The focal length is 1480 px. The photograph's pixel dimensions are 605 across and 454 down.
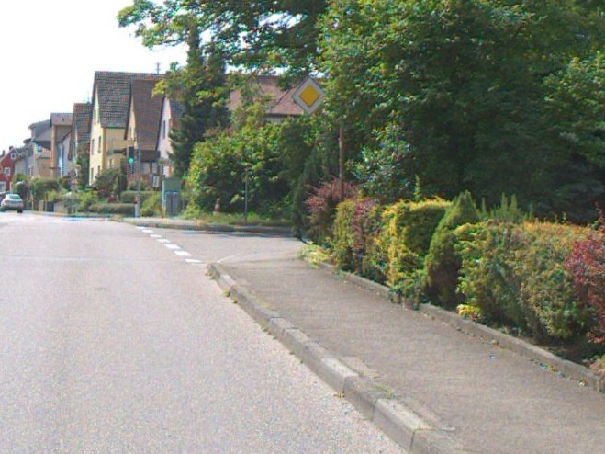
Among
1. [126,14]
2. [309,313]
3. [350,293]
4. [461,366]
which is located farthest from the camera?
[126,14]

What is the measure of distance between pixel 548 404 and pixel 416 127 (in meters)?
8.60

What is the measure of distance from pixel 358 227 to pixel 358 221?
0.08 meters

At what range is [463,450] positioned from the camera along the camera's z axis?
24.9 ft

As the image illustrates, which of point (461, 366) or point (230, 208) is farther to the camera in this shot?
point (230, 208)

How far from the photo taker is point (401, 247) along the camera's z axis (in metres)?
15.5

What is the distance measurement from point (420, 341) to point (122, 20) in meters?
32.5

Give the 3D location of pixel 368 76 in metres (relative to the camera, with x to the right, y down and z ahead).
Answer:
(0.82, -1.79, 18.76)

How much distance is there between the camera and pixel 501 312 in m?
12.9

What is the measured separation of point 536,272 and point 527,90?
719 centimetres

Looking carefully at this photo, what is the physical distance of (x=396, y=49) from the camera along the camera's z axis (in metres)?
17.5

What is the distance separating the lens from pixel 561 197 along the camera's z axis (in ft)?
57.7

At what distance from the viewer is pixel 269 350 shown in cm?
1258

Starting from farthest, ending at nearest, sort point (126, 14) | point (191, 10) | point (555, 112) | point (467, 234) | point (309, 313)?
1. point (191, 10)
2. point (126, 14)
3. point (555, 112)
4. point (309, 313)
5. point (467, 234)

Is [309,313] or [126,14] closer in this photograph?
[309,313]

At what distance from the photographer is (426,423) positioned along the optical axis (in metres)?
8.34

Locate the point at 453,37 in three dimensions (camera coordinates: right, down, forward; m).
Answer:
(1.70, -2.06, 17.14)

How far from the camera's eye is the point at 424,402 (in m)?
9.04

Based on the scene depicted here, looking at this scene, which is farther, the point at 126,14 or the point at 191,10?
the point at 191,10

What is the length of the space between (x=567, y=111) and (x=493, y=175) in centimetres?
108

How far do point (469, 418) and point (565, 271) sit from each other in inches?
95.5

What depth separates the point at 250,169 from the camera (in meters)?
51.0

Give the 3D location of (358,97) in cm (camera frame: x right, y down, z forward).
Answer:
(70, -157, 1908)
